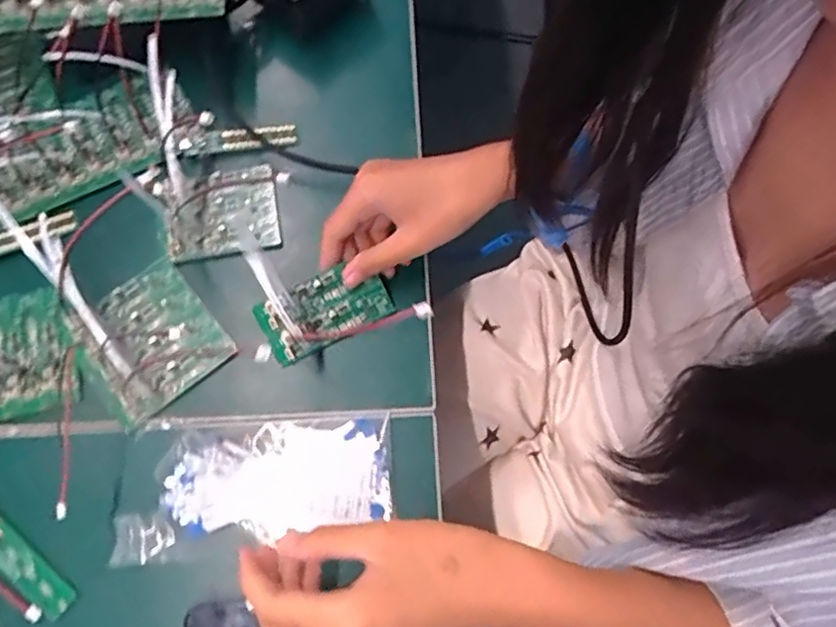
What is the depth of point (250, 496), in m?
0.35
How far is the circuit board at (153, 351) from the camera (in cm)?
40.0
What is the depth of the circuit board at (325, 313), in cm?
39.8
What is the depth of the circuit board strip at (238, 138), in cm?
45.9
